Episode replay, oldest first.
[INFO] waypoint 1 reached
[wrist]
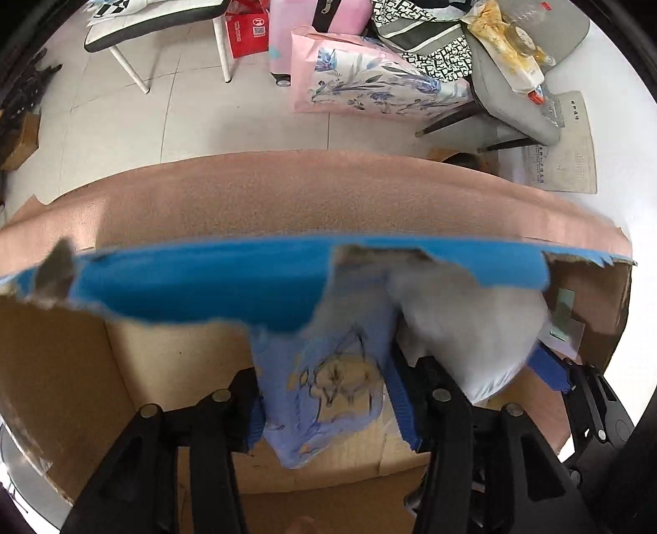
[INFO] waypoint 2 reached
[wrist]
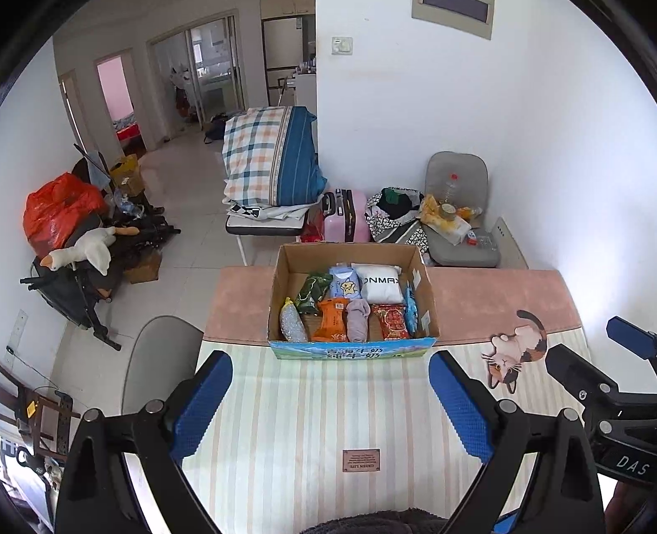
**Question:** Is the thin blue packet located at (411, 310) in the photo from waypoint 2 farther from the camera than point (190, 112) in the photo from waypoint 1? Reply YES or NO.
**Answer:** NO

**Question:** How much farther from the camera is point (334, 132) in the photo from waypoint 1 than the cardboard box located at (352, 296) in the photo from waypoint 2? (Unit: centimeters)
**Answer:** 17.8 cm

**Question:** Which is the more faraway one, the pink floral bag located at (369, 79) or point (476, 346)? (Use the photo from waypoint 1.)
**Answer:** The pink floral bag located at (369, 79)

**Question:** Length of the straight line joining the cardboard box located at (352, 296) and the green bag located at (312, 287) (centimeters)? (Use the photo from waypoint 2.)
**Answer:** 9.8 cm

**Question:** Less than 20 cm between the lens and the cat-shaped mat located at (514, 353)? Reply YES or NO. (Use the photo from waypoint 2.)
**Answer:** NO

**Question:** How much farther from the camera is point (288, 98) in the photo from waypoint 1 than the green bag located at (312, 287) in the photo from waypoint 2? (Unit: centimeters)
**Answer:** 15.5 cm

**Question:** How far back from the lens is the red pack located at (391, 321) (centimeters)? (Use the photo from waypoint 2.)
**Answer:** 55.5 cm

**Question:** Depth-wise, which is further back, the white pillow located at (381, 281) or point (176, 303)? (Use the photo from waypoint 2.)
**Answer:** Point (176, 303)

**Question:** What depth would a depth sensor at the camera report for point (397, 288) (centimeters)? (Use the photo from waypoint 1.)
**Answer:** 10.4 cm

